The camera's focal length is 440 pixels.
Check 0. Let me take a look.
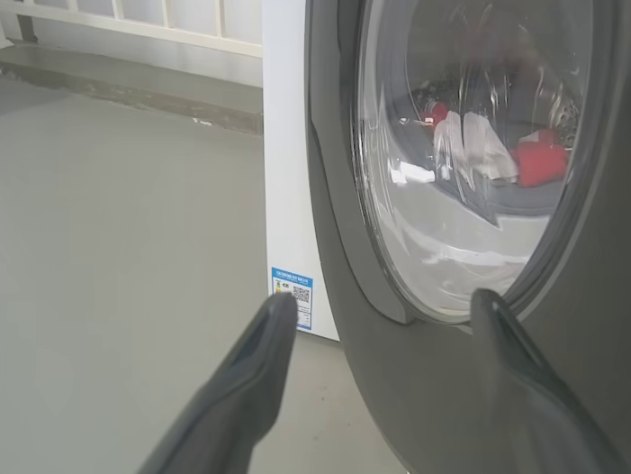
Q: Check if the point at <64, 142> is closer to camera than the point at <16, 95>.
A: Yes.
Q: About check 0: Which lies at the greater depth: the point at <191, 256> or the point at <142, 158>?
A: point at <142, 158>
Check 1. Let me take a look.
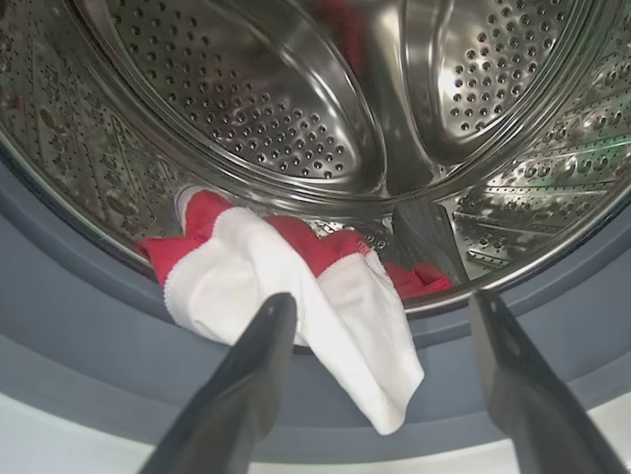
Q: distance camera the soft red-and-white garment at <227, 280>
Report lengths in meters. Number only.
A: 0.21
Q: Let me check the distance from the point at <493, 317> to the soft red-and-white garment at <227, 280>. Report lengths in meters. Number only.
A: 0.14
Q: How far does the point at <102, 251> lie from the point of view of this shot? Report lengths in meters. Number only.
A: 0.23
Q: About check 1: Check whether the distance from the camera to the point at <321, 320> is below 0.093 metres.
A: No.
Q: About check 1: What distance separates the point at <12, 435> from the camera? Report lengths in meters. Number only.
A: 0.19
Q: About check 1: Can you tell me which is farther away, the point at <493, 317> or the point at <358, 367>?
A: point at <358, 367>
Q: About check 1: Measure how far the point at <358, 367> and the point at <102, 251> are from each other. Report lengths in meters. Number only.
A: 0.14
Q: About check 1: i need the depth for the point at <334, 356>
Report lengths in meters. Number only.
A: 0.18
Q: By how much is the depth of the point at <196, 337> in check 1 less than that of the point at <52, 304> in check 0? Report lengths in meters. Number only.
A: 0.59
